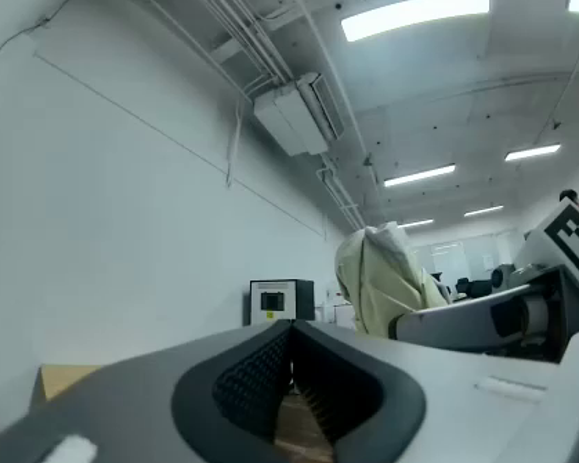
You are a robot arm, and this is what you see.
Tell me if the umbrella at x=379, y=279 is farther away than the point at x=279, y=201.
no
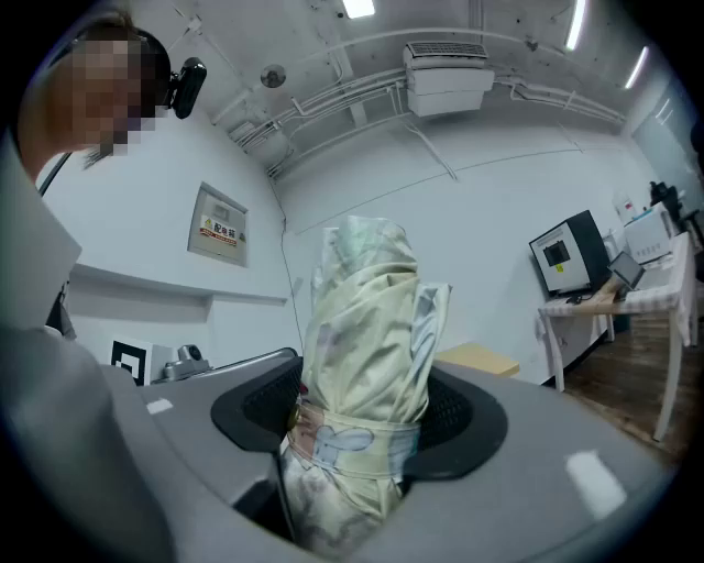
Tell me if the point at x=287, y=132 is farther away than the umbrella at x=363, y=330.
yes
